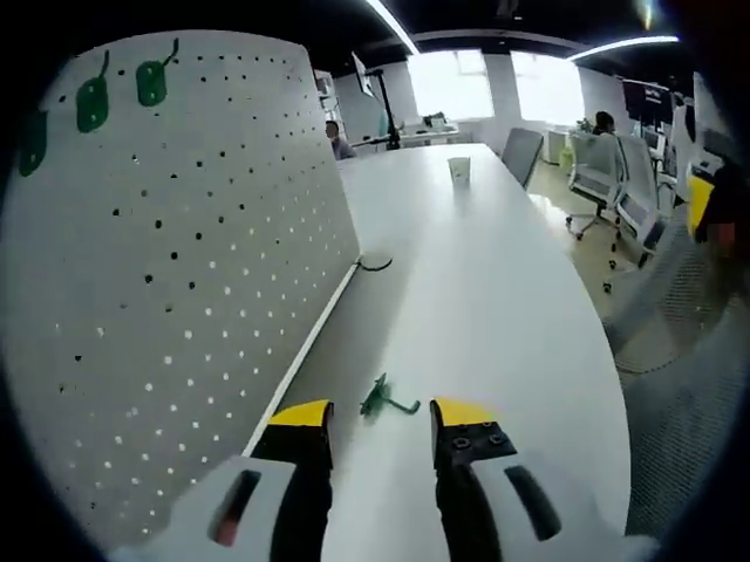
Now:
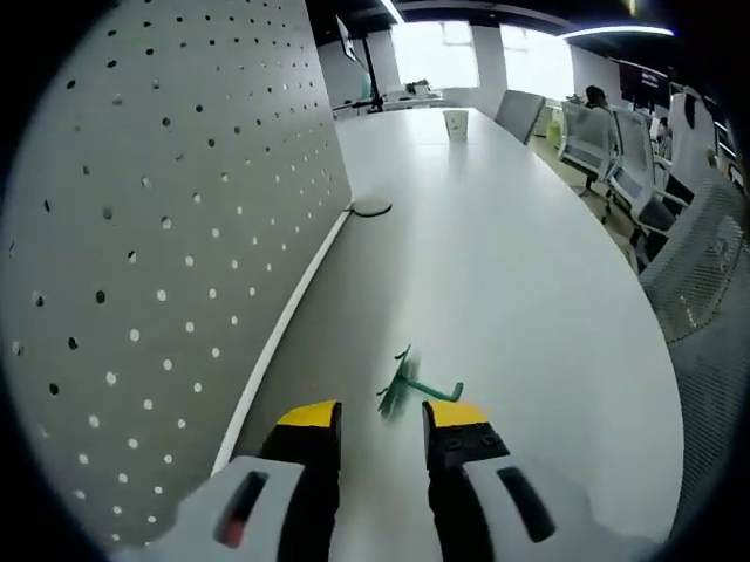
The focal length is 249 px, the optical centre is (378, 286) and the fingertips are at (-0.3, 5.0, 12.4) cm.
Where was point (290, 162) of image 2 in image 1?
[298, 213]
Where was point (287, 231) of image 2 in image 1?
[300, 283]
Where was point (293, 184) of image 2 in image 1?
[303, 235]
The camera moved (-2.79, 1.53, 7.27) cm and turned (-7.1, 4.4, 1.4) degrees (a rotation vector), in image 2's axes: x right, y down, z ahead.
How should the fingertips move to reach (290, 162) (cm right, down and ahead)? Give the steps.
In image 1: (298, 213)
Lens distortion: too large to triangulate
Estimated depth ≈ 18.6 cm
Right of the camera ≈ -7.7 cm
Down from the camera ≈ -10.8 cm
From the fingertips = (right, down, depth) − fingertips = (-7.7, -10.8, 18.6) − (-0.3, 5.0, 12.4) = (-7.4, -15.8, 6.2) cm
Would the fingertips close on that exact spot? no
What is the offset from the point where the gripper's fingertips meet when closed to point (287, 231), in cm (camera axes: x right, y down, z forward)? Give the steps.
In image 1: (300, 283)
Lens distortion: too large to triangulate
Estimated depth ≈ 19.6 cm
Right of the camera ≈ -7.7 cm
Down from the camera ≈ -4.6 cm
From the fingertips = (right, down, depth) − fingertips = (-7.7, -4.6, 19.6) − (-0.3, 5.0, 12.4) = (-7.4, -9.6, 7.2) cm
Would the fingertips close on that exact spot? no
